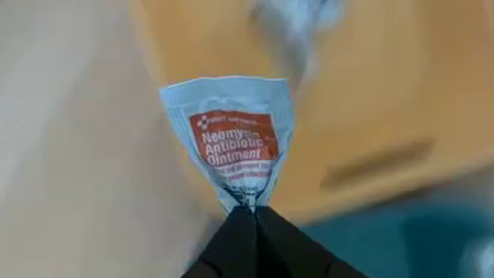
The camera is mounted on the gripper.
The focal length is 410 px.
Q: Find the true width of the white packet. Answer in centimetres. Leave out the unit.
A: 2.8
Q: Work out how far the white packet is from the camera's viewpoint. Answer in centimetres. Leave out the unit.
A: 10.5
